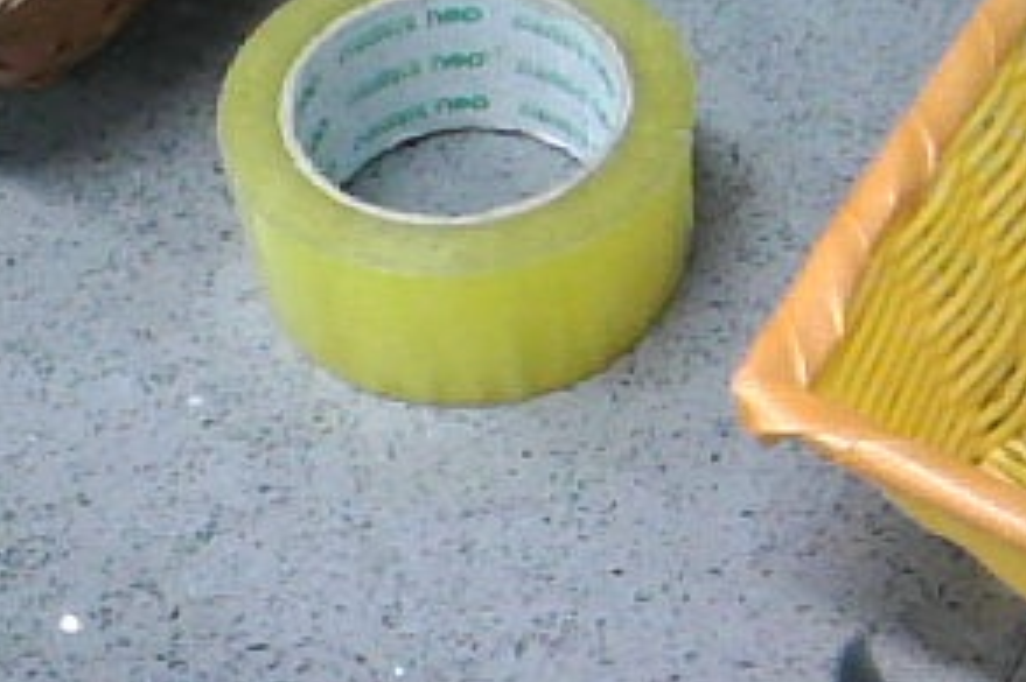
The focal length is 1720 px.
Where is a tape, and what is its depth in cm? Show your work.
Location: (488, 306)
Edge pixels: (229, 174), (691, 174)
Span in pixels = 691 - 229 = 462 px
Real span ≈ 10.4 cm
Distance from the camera = focal length * real span / span in pixels = 1720 * 10.4 / 462 = 38.7 cm
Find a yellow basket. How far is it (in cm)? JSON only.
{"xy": [919, 341], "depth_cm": 34.4}
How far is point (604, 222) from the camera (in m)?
0.375
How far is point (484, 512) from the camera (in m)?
0.386
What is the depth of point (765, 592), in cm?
36.8
